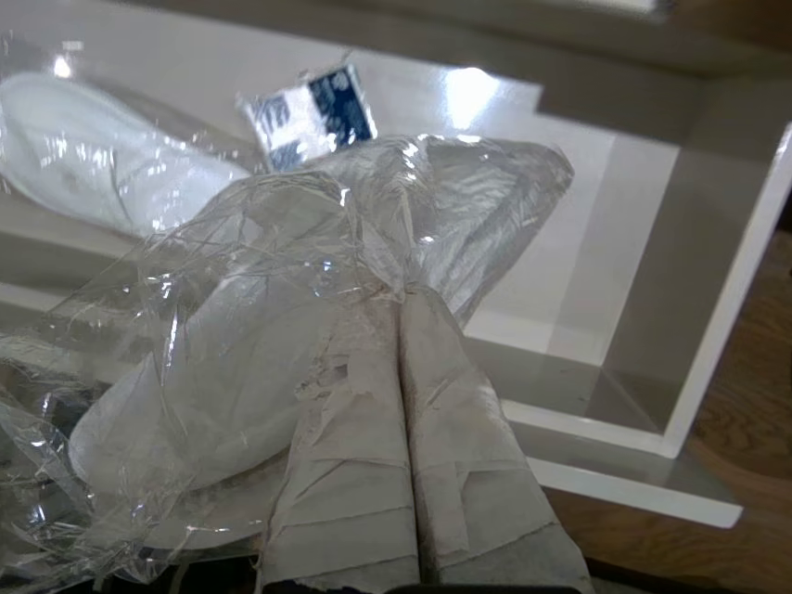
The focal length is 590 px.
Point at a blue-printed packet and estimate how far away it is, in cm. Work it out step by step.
Location: (311, 119)
Edges: (258, 137), (363, 97)
Apparent span = √((363 - 258)² + (137 - 97)²) = 112 px
Physical span ≈ 10.3 cm
Depth = focal length × physical span / apparent span = 590 × 10.3 / 112 = 54.3 cm
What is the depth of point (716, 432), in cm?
97.2
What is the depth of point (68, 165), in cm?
53.8
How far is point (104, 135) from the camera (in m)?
0.540
